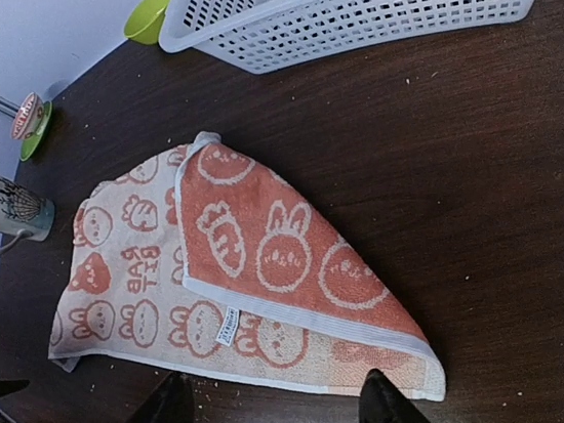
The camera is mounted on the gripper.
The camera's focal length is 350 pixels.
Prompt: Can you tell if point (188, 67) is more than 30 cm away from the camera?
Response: yes

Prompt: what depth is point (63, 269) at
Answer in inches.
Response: 16.9 in

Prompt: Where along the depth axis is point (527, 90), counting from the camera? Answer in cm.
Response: 20.7 cm

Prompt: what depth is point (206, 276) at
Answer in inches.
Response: 11.4 in

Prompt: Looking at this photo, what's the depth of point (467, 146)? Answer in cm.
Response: 22.2 cm

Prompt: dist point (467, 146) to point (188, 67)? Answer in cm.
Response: 34.8 cm

